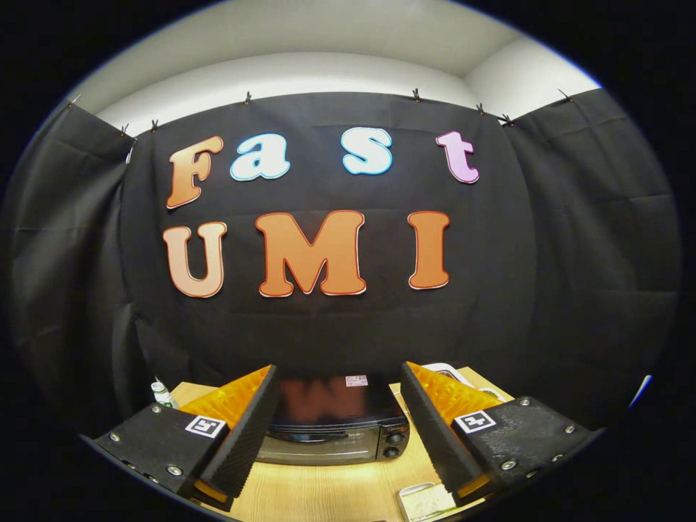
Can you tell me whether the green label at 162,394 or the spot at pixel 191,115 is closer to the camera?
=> The green label at 162,394 is in front.
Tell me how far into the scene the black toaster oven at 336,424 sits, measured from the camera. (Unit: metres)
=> Looks like 0.284 metres.
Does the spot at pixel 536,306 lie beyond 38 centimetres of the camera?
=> yes
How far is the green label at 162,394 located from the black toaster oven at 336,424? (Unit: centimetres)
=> 39.9 centimetres
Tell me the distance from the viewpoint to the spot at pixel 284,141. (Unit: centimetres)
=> About 74.0 centimetres from the camera.
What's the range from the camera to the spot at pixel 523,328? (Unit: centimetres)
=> Roughly 78.5 centimetres from the viewpoint.
